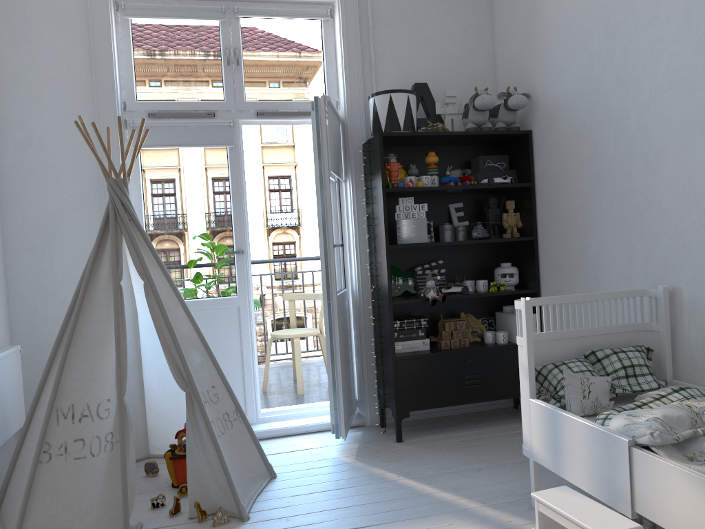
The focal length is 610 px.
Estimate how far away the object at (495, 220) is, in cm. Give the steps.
Edges: (494, 196), (493, 238)
Real size: about 25.6 cm
Apparent size = sqrt((494 - 493)^2 + (238 - 196)^2) = 42 px
Depth = focal length * real size / apparent size = 610 * 25.6 / 42 = 371.8 cm
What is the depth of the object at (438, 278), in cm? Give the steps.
Edges: (414, 283), (445, 274)
Real size: about 19.4 cm
Apparent size = sqrt((445 - 414)^2 + (283 - 274)^2) = 32 px
Depth = focal length * real size / apparent size = 610 * 19.4 / 32 = 369.8 cm
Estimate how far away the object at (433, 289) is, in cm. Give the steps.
Edges: (431, 271), (441, 302)
Real size: about 17.9 cm
Apparent size = sqrt((441 - 431)^2 + (302 - 271)^2) = 33 px
Depth = focal length * real size / apparent size = 610 * 17.9 / 33 = 330.9 cm
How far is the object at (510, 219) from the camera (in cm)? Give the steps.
Edges: (510, 200), (513, 237)
Real size: about 22.0 cm
Apparent size = sqrt((513 - 510)^2 + (237 - 200)^2) = 37 px
Depth = focal length * real size / apparent size = 610 * 22.0 / 37 = 362.7 cm
